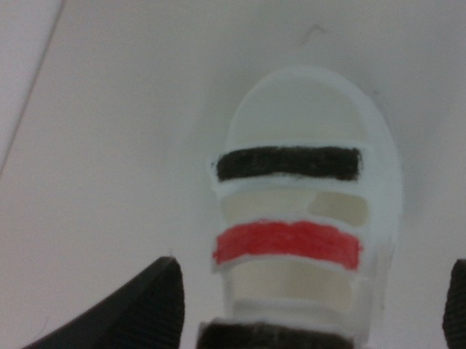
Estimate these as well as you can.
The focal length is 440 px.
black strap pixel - x=288, y=162
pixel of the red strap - x=288, y=241
